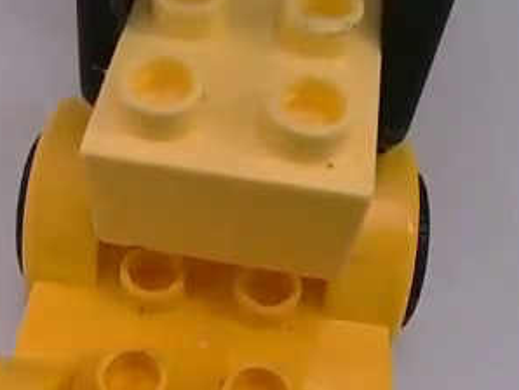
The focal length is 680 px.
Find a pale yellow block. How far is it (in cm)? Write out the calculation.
Pixel: (230, 209)
Opposite edges: (98, 101), (376, 133)
Apparent size = sqrt((376 - 98)**2 + (133 - 101)**2) = 280 px
True size ~ 3.2 cm
Depth = focal length * true size / apparent size = 680 * 3.2 / 280 = 7.8 cm
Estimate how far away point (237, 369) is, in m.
0.086
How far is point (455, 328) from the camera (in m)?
0.118
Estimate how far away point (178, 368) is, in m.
0.090
